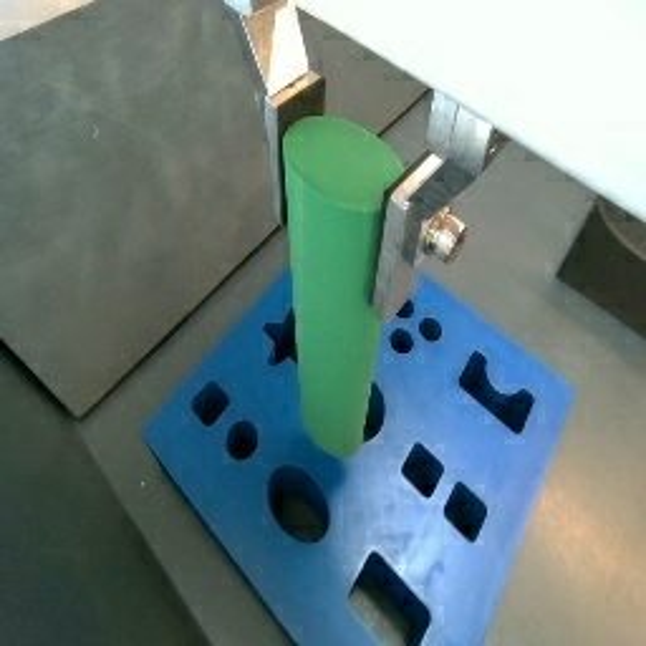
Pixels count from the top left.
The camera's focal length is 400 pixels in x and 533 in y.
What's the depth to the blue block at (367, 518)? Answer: The blue block at (367, 518) sits about 252 mm away.
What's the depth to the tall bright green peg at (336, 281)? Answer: The tall bright green peg at (336, 281) sits about 144 mm away.
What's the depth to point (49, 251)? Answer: Point (49, 251) sits about 310 mm away.
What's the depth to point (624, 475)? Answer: Point (624, 475) sits about 320 mm away.
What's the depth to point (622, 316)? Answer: Point (622, 316) sits about 390 mm away.
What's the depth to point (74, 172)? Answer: Point (74, 172) sits about 320 mm away.
